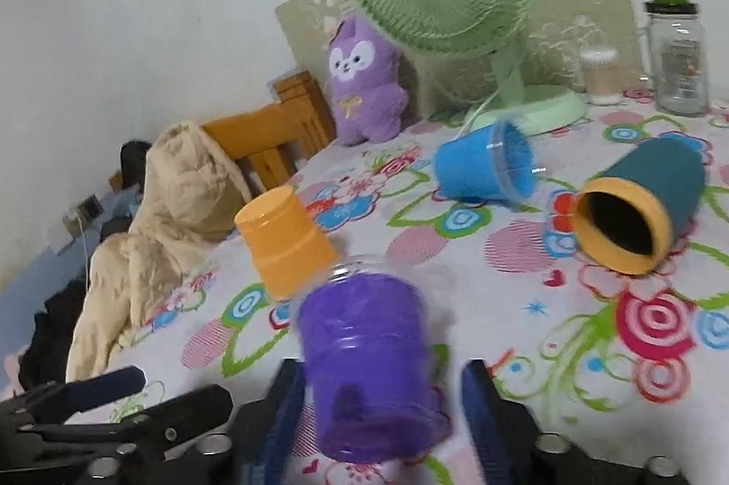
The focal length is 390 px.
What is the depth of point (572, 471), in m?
0.06
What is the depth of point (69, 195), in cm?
107.6
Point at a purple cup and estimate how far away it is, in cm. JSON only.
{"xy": [366, 347], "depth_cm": 15.7}
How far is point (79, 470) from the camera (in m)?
0.09
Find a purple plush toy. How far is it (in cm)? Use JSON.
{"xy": [369, 100], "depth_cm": 55.5}
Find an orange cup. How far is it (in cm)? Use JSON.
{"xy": [289, 247], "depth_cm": 28.7}
